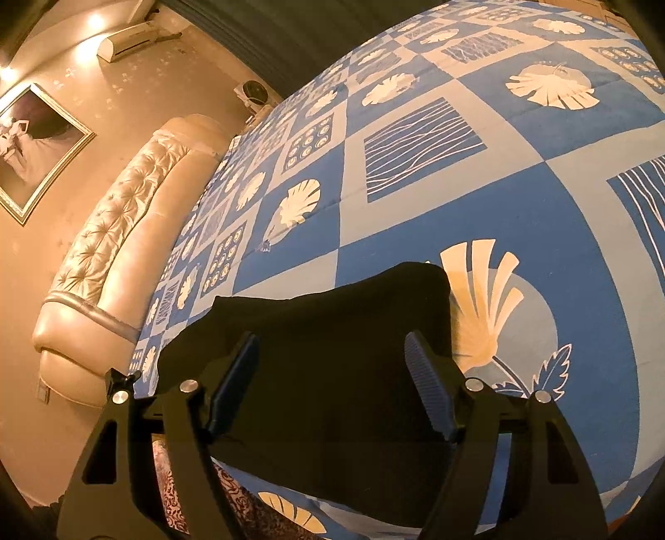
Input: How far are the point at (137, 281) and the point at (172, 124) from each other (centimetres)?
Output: 124.7
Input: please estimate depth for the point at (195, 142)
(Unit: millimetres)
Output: 1450
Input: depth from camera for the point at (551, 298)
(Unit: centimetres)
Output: 11.8
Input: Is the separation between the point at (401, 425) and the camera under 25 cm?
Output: yes
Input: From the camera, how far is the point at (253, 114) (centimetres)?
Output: 229.8
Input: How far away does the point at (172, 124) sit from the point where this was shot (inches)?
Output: 55.3
